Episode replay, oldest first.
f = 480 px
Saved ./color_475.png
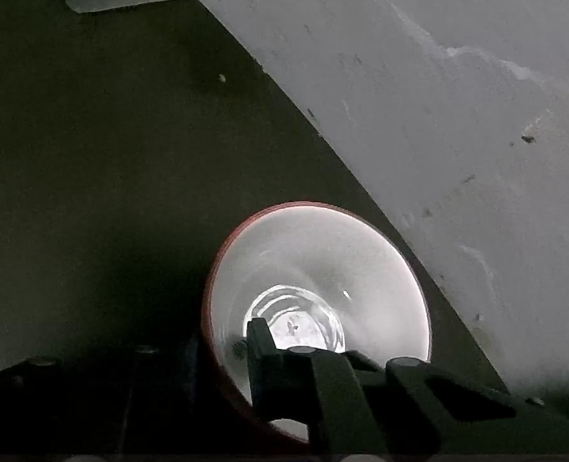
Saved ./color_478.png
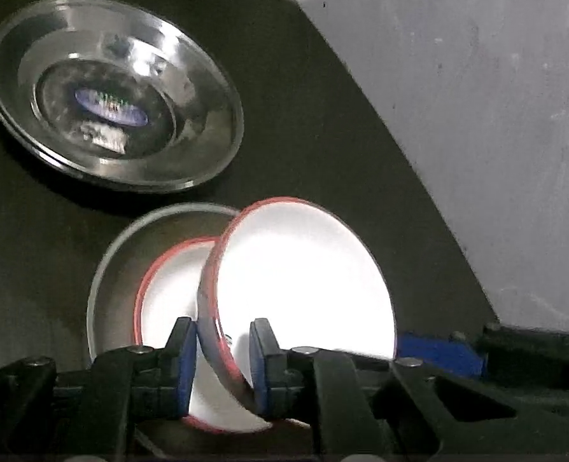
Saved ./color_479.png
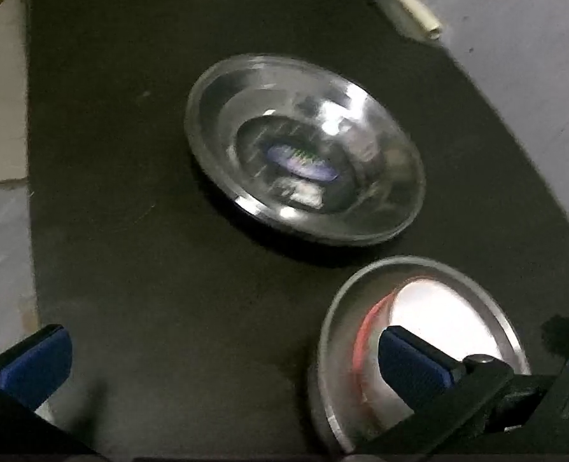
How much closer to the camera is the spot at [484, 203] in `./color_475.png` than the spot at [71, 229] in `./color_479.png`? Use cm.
3.4 centimetres
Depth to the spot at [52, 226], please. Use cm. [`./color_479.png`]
22.8 centimetres
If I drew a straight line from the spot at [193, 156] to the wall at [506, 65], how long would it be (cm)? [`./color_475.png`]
13.9 centimetres
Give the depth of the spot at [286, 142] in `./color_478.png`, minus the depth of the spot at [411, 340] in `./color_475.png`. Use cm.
18.5 centimetres
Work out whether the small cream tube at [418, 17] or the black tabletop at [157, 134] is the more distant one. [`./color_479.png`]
the small cream tube
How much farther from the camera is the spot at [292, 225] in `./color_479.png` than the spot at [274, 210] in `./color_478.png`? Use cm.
7.2 centimetres
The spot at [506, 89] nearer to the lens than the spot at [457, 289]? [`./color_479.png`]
no
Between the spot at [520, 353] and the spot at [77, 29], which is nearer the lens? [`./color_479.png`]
the spot at [520, 353]
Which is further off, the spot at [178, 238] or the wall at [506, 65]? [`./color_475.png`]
the spot at [178, 238]
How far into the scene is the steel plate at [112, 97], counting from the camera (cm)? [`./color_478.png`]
26.6 centimetres
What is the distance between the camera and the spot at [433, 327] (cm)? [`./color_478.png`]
35.0 centimetres
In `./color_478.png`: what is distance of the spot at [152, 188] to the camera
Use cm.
22.7 centimetres
